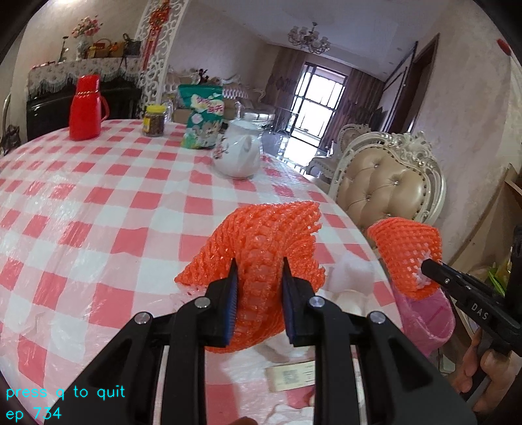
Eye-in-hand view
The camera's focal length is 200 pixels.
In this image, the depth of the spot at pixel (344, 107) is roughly 4.25 m.
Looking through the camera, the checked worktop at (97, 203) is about 0.29 m away.
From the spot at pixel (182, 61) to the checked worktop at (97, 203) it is 3.68 m.
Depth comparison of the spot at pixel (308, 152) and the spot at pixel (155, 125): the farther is the spot at pixel (308, 152).
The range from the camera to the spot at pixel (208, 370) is 0.16 m.
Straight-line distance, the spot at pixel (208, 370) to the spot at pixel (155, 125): 0.72 m.
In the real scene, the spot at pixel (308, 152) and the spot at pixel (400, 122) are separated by 2.98 m, point to point.
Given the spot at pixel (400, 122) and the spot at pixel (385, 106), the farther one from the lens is the spot at pixel (385, 106).
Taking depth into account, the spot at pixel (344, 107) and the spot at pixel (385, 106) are 1.86 m apart.
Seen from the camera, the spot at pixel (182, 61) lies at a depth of 2.58 m.
